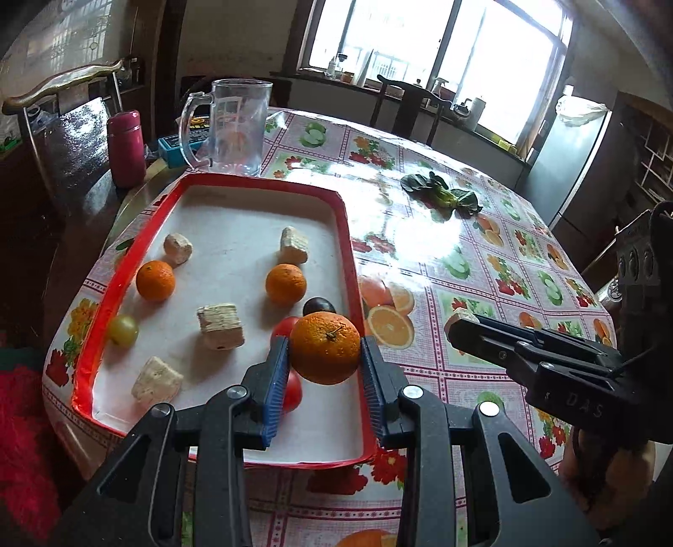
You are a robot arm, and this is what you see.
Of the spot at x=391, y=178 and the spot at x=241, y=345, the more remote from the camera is the spot at x=391, y=178.
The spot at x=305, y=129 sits 0.465 m from the camera.
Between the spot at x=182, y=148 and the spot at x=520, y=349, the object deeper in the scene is the spot at x=182, y=148.
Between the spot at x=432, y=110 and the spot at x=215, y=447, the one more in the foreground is the spot at x=215, y=447.
